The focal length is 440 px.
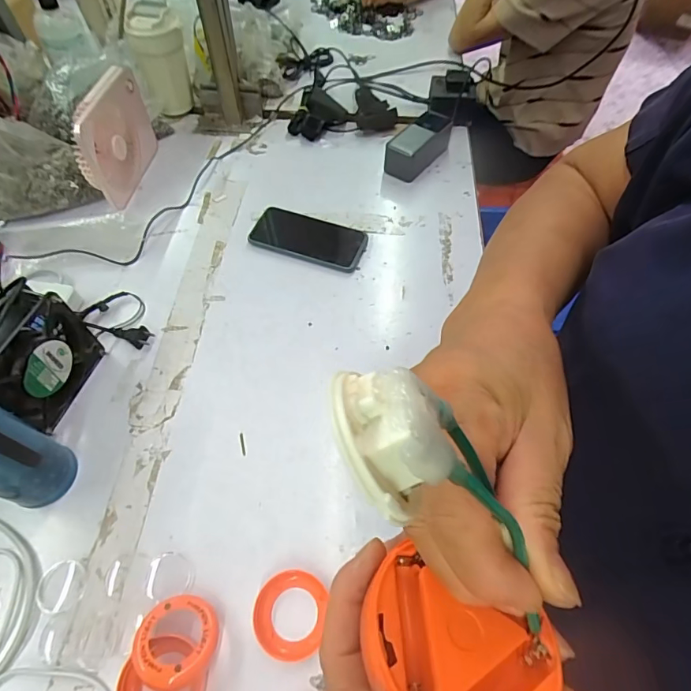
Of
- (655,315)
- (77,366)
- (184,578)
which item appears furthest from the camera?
(77,366)

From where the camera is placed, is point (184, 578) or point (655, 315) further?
point (184, 578)

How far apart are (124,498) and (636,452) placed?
1.469 ft

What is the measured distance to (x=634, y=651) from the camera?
7.22 inches

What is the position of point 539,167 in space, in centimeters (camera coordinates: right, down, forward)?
(51.2, -46.8, 115.9)

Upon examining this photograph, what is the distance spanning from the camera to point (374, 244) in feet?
2.070

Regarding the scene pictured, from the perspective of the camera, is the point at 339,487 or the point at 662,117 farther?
the point at 339,487

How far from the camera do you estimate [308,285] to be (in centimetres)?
58.9

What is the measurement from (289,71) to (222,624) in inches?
34.56

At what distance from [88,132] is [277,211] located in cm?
25.5

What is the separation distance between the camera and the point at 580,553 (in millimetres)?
214

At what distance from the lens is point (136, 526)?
1.423 feet

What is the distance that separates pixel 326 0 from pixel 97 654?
1.208 metres

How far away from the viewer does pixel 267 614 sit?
38.9 cm

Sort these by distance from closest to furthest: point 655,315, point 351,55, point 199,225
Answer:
point 655,315 → point 199,225 → point 351,55

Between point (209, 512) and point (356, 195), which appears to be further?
point (356, 195)

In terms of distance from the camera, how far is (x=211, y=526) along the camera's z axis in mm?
437

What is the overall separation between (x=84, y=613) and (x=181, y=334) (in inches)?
11.69

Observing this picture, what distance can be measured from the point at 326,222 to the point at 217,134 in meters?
0.303

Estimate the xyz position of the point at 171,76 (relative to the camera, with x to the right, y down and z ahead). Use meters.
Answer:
(-0.286, -0.442, 0.724)

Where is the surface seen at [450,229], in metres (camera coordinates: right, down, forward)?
(0.157, -0.173, 0.655)

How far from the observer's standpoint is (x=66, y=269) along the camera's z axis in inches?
23.27

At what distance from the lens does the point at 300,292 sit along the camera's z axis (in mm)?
584
